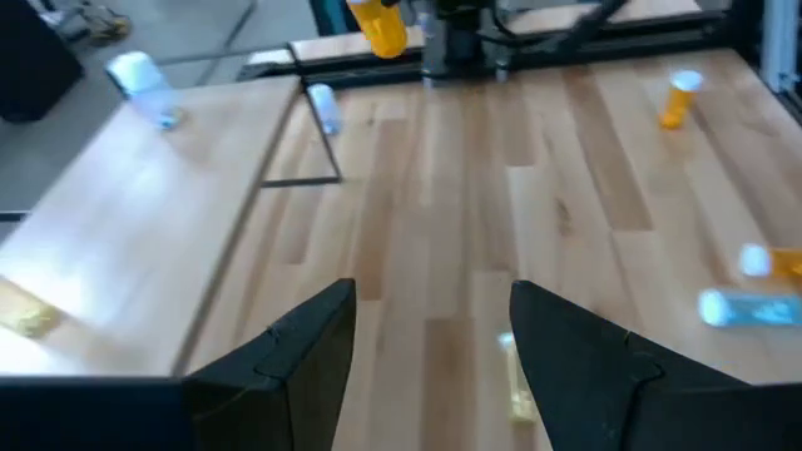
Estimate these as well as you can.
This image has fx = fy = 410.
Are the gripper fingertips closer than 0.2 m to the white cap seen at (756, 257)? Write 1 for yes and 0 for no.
0

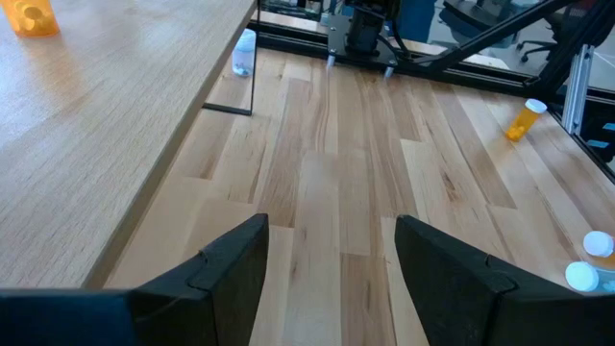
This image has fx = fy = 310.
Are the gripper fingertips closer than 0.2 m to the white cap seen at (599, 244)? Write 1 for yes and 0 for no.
0

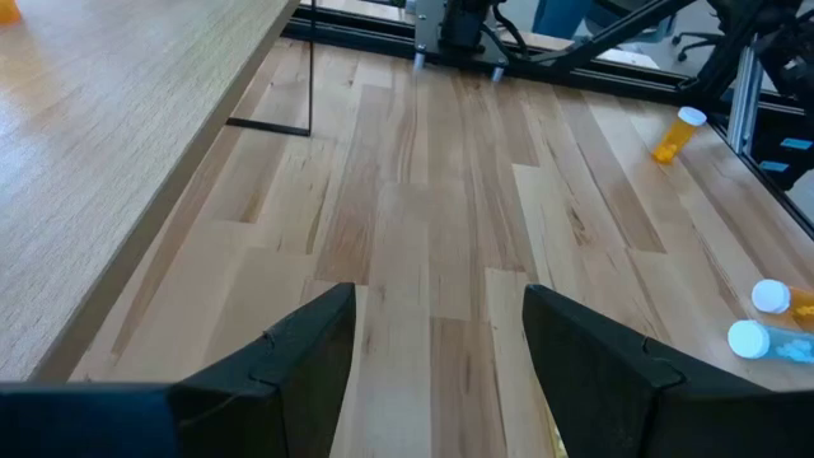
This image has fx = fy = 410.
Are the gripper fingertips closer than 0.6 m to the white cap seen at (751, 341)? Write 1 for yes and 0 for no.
1

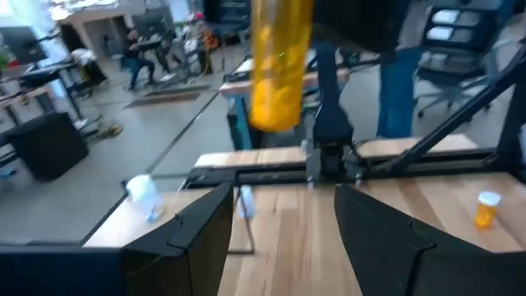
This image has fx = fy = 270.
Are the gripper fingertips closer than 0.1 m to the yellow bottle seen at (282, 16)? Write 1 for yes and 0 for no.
1

